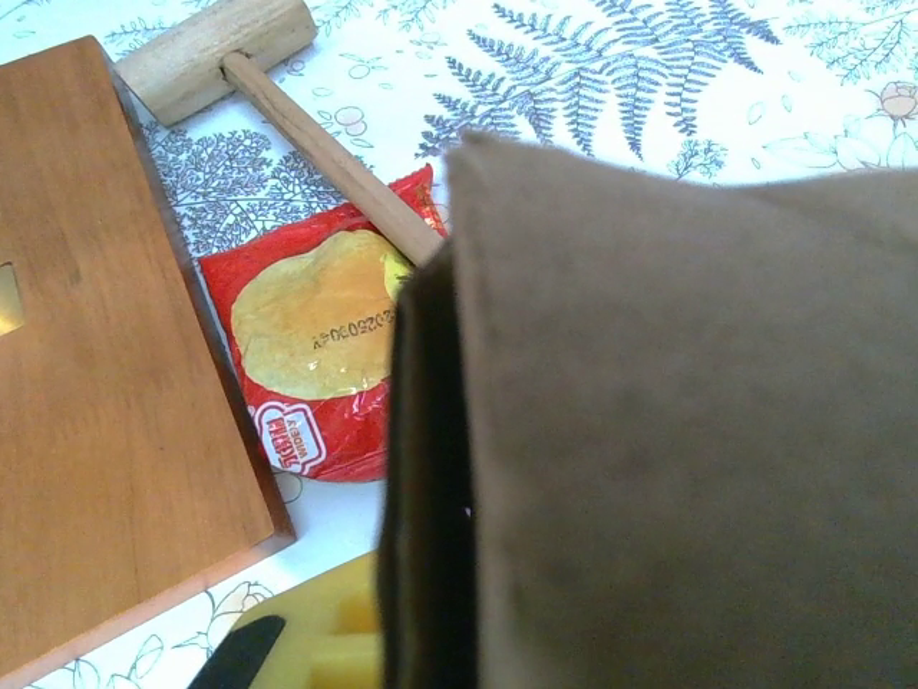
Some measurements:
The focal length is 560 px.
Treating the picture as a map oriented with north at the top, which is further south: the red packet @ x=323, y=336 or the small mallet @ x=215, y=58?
The red packet
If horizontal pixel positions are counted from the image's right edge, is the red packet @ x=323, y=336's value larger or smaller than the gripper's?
Larger
